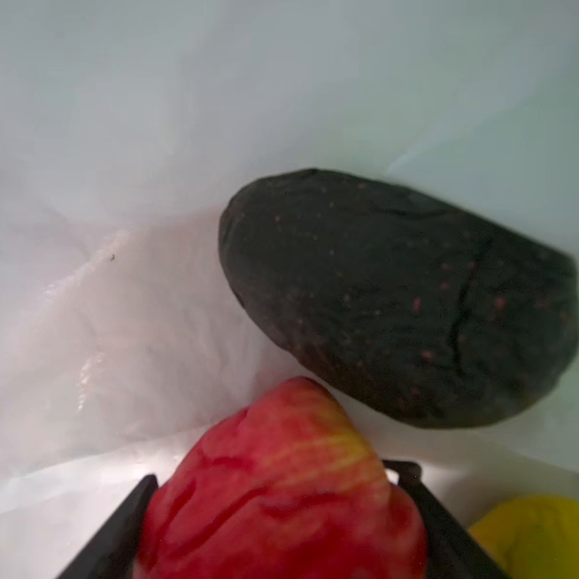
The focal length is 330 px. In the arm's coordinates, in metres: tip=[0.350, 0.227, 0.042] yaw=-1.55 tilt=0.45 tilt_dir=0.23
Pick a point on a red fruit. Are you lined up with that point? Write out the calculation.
Red fruit: pixel (248, 489)
Where the gripper would land: (276, 445)
Offset right in the image ≈ -0.003 m
Offset up in the image ≈ 0.014 m (measured in the arm's xy plane; from this camera angle, the point appears below the landing spot)
Image right, in the arm's axes = (cos(yaw), sin(yaw)) = (cos(-1.55), sin(-1.55)) = (0.021, -1.000)
Image up, in the arm's axes = (-sin(yaw), cos(yaw)) = (1.000, 0.021)
Move = offset right × image right + offset up × image up = -0.003 × (0.021, -1.000) + 0.014 × (1.000, 0.021) = (0.014, 0.003) m
New position = tip + move = (0.350, 0.227) + (0.014, 0.003) = (0.364, 0.230) m
Distance to move = √(0.014² + 0.003²) = 0.014 m
Lined up (within 0.02 m)? 0.014 < 0.02, so yes
